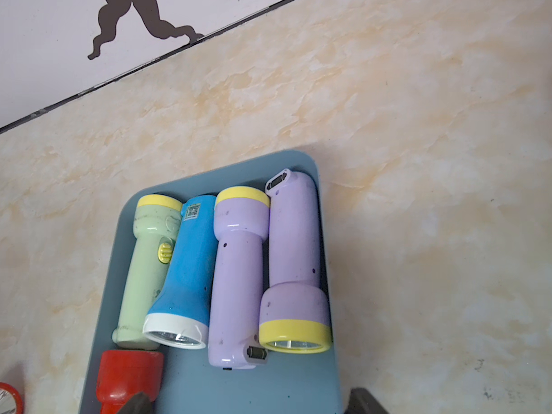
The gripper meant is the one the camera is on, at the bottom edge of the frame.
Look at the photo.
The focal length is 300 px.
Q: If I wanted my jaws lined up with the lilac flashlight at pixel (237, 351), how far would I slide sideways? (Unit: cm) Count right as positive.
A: -0.9
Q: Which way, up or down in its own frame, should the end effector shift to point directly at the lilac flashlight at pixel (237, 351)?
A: down
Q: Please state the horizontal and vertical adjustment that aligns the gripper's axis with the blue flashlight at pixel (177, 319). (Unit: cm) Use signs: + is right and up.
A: (-5.2, -5.3)
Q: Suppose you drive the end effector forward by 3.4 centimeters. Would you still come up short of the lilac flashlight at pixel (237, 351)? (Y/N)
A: Y.
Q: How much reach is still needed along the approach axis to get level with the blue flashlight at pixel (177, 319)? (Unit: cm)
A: 10.3
